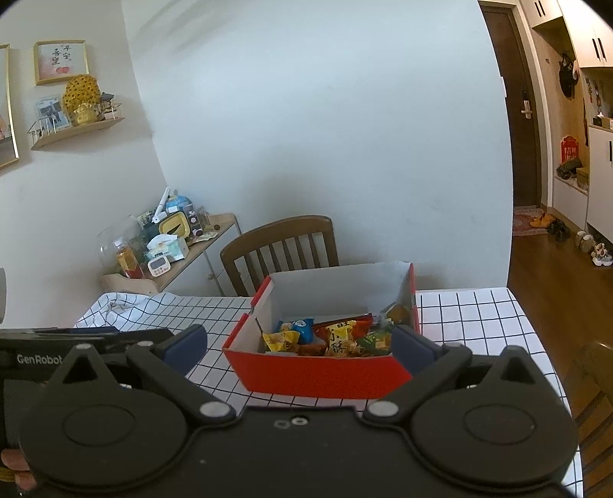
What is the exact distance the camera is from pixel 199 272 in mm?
1065

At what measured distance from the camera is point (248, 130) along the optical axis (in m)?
1.138

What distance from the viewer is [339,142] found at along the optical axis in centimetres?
107.8

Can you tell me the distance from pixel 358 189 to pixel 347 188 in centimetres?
4.7

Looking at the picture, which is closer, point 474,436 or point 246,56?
point 474,436

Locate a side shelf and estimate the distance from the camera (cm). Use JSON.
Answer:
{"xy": [197, 248], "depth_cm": 111.7}

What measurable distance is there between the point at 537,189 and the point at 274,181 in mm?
2693

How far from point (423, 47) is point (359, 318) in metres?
1.029

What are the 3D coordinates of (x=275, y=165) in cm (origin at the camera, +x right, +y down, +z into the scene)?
(-10.9, -41.5, 119.3)

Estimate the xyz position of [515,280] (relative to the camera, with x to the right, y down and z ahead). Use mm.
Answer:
(1472, 136, 1556)

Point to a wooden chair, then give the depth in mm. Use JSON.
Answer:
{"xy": [289, 230], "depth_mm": 1121}

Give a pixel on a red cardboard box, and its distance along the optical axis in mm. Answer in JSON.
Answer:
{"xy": [317, 374], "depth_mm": 363}

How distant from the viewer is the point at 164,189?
4.415ft

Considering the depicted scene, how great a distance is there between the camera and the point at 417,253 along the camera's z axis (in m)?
1.224

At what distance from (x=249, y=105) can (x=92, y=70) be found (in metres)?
0.819

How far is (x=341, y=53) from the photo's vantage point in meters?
0.886

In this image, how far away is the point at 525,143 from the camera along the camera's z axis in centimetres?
193.6

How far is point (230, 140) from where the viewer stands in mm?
1182

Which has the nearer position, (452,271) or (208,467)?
(208,467)

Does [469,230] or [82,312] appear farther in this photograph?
[469,230]
